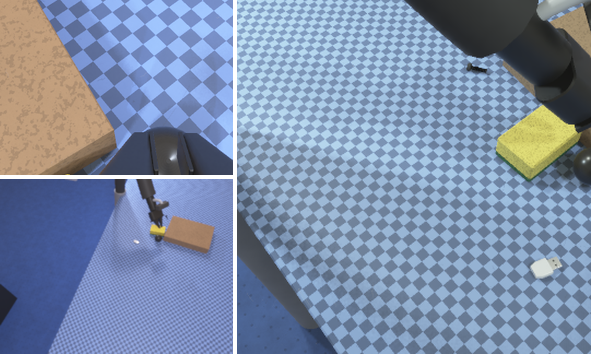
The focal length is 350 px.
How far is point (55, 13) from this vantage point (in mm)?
255

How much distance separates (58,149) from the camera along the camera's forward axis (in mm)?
175

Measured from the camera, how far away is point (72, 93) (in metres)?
0.186

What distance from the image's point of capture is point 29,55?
0.195 metres

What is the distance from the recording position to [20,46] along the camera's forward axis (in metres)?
0.197

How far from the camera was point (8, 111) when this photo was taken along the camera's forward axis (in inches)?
7.22
